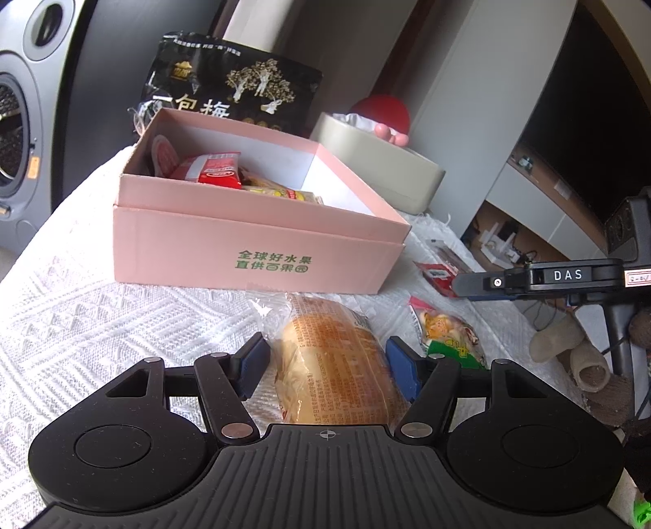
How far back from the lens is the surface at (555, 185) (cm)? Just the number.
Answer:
131.6
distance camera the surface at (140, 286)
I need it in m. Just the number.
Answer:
0.158
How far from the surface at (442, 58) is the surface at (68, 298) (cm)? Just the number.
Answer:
120.7
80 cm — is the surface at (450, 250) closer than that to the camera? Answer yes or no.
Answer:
yes
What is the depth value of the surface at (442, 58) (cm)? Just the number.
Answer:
85.0
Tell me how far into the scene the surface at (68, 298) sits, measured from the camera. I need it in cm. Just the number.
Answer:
12.5
